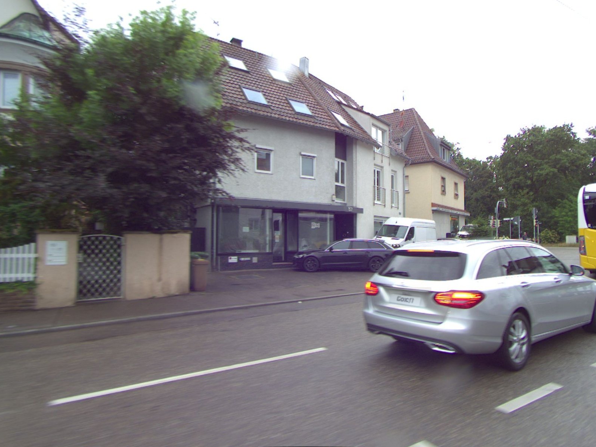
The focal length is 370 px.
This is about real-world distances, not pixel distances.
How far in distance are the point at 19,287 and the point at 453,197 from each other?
1401 inches

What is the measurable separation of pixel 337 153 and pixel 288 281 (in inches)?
408

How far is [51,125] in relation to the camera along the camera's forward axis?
8.53m

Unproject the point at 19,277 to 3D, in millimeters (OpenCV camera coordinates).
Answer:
(-6361, 1185, 8593)

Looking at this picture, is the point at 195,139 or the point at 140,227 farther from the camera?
the point at 140,227

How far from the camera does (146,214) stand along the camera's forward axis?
33.2 ft

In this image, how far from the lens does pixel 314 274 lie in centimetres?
1448

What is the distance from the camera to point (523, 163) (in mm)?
59130

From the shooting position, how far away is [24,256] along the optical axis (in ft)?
28.1

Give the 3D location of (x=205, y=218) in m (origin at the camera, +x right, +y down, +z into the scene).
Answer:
(-4.08, -0.22, 16.42)

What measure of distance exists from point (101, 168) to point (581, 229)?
15.2m

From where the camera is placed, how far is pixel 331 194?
19591 millimetres

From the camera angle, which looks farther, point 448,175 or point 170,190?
point 448,175

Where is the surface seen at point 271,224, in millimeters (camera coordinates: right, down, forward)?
(-1538, 51, 21520)

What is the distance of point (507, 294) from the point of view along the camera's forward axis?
411cm

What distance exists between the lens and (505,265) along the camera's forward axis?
4357mm

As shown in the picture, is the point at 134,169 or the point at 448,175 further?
the point at 448,175

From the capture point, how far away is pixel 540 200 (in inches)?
2241

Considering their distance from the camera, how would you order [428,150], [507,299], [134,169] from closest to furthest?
[507,299] → [134,169] → [428,150]

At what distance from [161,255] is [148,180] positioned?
2092 millimetres

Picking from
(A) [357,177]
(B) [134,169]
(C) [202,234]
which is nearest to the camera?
(B) [134,169]

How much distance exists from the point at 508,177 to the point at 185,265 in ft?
207

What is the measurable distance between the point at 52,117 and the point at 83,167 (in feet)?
5.07
